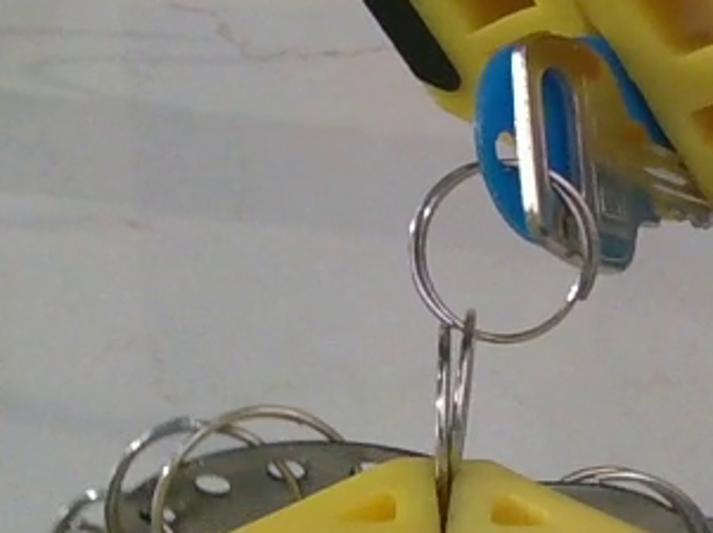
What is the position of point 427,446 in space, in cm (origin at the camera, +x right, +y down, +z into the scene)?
(2.3, 5.7, 30.3)

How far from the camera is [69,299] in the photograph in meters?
0.335

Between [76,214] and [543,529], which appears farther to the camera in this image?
[76,214]

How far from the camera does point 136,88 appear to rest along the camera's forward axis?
1.412 feet

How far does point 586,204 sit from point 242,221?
288 millimetres

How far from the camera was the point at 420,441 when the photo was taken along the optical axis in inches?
11.96

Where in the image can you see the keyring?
(446, 392)

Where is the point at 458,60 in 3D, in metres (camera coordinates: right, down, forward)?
(0.013, -0.026, 0.114)

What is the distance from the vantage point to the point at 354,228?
0.375 metres

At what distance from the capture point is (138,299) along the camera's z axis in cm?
33.7

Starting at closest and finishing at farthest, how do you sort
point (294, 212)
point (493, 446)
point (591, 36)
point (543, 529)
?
point (543, 529), point (591, 36), point (493, 446), point (294, 212)

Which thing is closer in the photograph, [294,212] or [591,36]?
[591,36]

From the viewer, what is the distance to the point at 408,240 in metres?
0.373

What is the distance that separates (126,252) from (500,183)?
28.1 centimetres

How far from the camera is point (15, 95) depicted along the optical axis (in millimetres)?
417

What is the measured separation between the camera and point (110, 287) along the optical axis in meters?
0.340

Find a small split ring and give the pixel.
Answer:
(498,249)

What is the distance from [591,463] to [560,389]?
0.030 metres

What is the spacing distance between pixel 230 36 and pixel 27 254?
17.6cm
